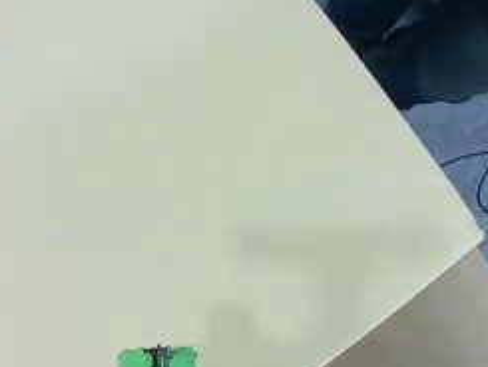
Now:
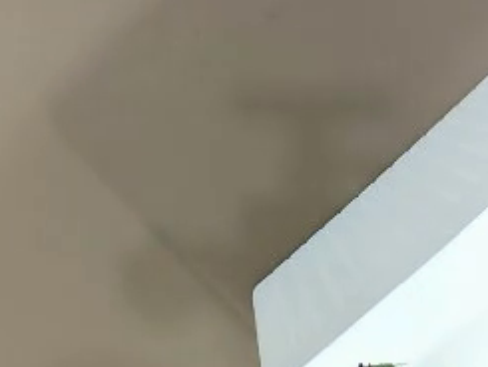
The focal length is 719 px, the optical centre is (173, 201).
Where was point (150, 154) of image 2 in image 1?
out of view
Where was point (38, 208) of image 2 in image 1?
out of view
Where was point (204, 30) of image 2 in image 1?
out of view
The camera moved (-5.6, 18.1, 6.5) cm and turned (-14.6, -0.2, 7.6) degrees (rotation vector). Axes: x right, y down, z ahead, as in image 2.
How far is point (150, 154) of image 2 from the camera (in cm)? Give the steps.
In image 1: out of view, so can't triangulate
Depth ≈ 39.0 cm
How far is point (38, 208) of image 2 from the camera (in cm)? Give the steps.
In image 1: out of view, so can't triangulate
Depth ≈ 39.7 cm
